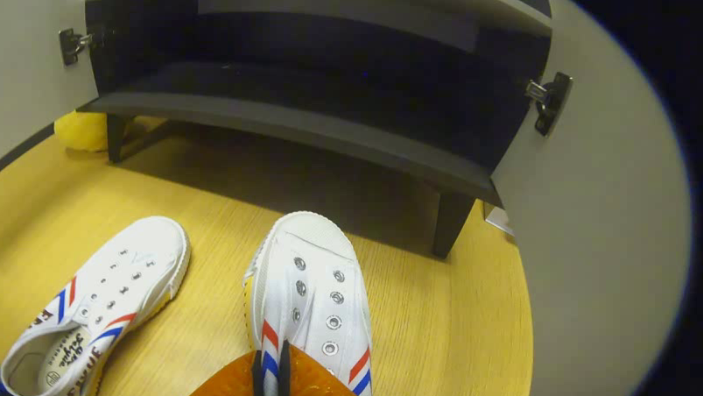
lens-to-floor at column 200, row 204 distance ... 25.5 cm
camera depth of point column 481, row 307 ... 25.8 cm
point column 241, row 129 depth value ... 21.0 cm
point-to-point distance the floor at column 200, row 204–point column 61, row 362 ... 21.7 cm
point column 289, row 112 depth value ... 22.9 cm
